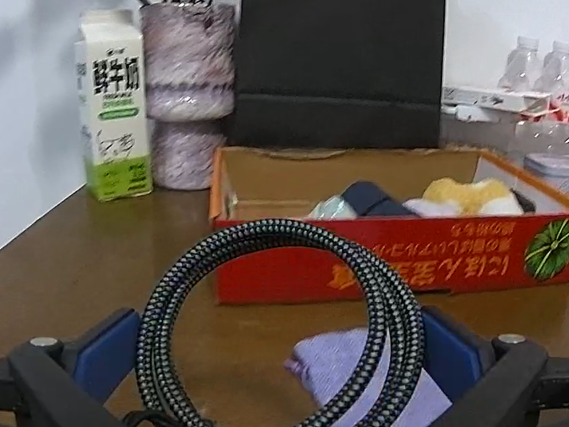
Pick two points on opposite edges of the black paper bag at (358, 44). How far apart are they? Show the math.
True span ≈ 24.9 cm
Edge pixels: (237, 39), (443, 49)
Span in pixels = √((443 - 237)² + (49 - 39)²) = 206 px
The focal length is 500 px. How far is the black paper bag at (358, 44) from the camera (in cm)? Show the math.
Distance = focal length · true span / span in pixels = 500 · 24.9 / 206 = 60.4 cm
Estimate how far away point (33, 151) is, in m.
0.765
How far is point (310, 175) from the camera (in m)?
0.579
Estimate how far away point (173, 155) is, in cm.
63.4
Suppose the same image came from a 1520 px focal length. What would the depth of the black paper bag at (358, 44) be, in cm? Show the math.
Distance = focal length · true span / span in pixels = 1520 · 24.9 / 206 = 183.7 cm
